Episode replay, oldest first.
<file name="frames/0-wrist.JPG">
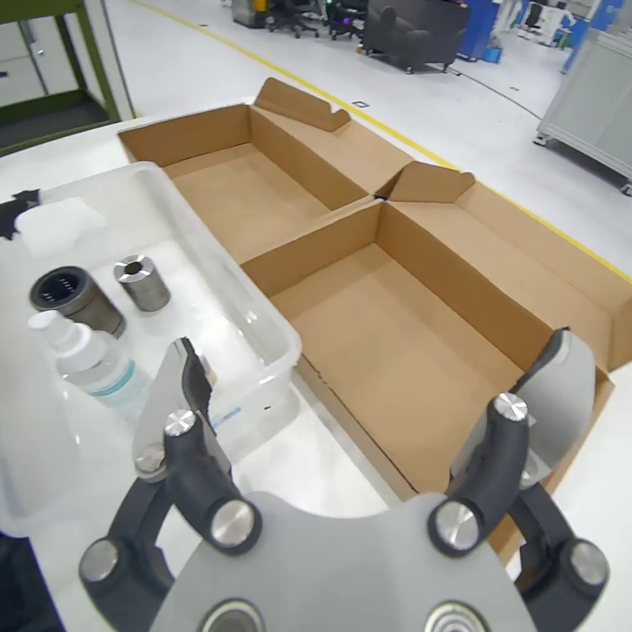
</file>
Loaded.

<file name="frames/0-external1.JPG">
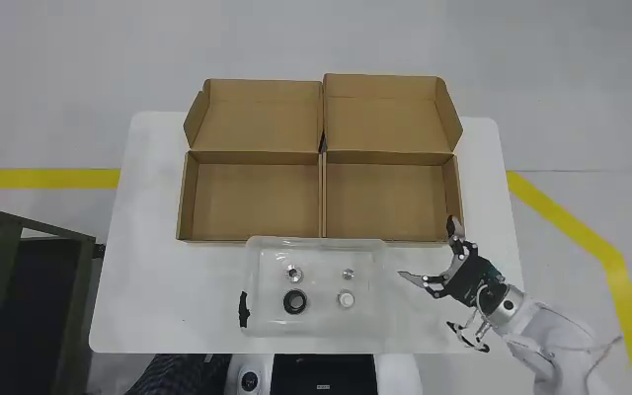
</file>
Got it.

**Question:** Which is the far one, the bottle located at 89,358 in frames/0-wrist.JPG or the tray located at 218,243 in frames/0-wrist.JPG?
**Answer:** The tray.

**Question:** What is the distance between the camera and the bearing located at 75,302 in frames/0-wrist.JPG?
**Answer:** 10 inches.

